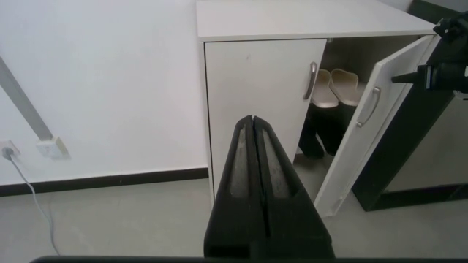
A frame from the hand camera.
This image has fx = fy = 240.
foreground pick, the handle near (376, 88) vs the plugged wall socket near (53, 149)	handle
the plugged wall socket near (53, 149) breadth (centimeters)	8.7
